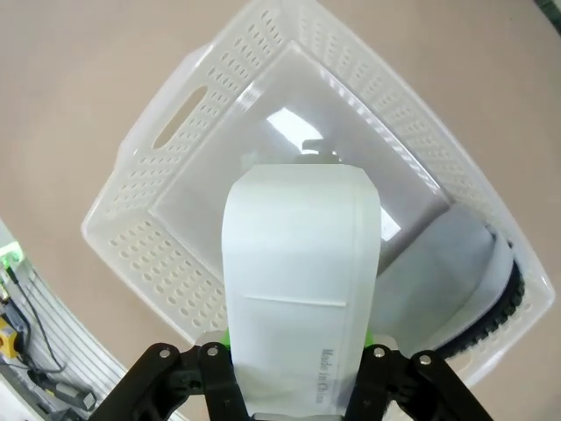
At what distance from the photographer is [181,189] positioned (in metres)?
0.261

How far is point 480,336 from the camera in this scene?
0.154 metres

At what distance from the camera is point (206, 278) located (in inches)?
10.34

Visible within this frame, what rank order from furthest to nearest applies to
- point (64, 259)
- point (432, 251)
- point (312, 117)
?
point (64, 259) → point (312, 117) → point (432, 251)

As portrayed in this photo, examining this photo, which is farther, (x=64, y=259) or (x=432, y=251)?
(x=64, y=259)

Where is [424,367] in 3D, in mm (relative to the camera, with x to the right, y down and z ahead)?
(47, 49, 88)

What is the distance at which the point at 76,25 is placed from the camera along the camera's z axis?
238 mm

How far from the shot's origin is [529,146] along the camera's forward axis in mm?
214

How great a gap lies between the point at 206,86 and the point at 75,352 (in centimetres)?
61.6

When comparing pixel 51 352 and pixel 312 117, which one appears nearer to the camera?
pixel 312 117

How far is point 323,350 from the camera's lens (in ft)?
0.307

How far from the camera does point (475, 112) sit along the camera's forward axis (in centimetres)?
21.6

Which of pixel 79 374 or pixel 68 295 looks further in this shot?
pixel 79 374

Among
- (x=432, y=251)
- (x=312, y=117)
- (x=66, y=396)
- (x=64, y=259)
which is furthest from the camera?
(x=66, y=396)

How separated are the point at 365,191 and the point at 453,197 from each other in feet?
0.567

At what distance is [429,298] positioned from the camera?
183 mm

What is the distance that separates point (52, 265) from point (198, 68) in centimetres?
29.6

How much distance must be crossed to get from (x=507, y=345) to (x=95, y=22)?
1.507 feet

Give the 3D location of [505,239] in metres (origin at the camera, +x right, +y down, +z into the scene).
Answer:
(0.140, 0.013, 0.163)

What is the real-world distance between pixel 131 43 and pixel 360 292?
285 mm

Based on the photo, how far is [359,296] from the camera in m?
0.087

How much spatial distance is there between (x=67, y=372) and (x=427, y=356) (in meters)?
0.758

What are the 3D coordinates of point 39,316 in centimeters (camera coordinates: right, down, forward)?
(-51.4, 20.9, 51.0)
